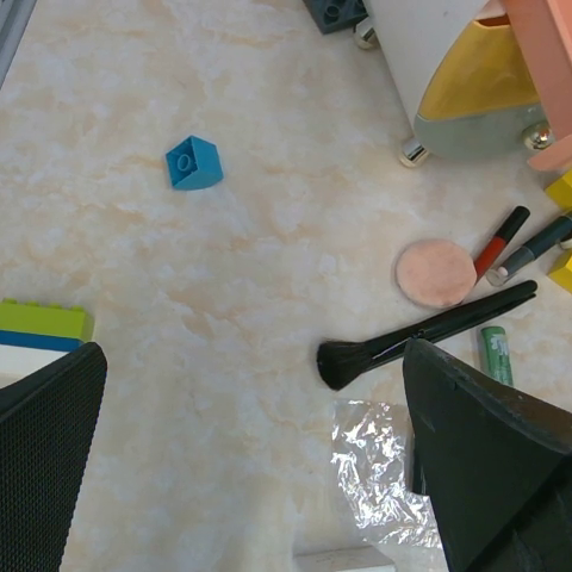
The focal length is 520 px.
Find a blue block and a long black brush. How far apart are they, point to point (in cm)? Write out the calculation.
Blue block: at (194, 163), depth ~ 40.4 cm
Long black brush: at (431, 328), depth ~ 39.1 cm
Offset across the image ~ 22.2 cm
Depth offset = 40.4 - 39.1 = 1.3 cm
Straight-line distance = sqrt(offset across the image**2 + depth offset**2) = sqrt(22.2**2 + 1.3**2) = 22.2 cm
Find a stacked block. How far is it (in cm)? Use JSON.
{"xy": [30, 339], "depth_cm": 34.7}
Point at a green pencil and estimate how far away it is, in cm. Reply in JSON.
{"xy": [496, 354], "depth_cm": 38.1}
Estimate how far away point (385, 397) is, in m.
0.384
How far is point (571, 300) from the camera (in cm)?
41.5
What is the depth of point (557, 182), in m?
0.428
